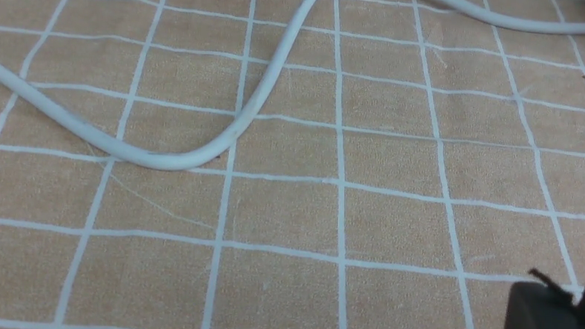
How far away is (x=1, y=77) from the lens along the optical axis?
0.26 metres

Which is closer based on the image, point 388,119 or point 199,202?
point 199,202

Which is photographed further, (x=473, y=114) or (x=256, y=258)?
(x=473, y=114)

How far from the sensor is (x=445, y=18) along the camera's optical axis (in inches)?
14.52

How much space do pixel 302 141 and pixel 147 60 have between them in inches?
2.94

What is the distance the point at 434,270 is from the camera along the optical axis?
0.24m

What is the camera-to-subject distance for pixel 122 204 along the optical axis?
0.751 ft

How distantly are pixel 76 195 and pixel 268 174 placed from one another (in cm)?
6.9

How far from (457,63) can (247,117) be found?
12.7 cm

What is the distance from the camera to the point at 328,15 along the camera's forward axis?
1.119 ft

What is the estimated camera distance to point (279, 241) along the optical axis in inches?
9.18

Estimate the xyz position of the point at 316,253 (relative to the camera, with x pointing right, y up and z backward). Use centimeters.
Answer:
(0.8, -3.1, -23.3)

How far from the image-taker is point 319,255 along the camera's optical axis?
23.3cm

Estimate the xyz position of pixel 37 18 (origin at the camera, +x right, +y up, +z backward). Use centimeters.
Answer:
(-10.8, 6.2, -28.6)

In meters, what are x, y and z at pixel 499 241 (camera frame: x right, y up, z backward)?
(0.080, -0.030, -0.258)

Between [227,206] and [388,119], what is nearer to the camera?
[227,206]

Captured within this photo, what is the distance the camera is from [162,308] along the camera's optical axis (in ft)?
0.67

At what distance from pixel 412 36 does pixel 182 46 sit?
0.12m

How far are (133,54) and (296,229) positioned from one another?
0.353 ft

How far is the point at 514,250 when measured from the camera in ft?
0.84

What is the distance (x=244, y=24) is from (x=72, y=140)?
0.360 feet
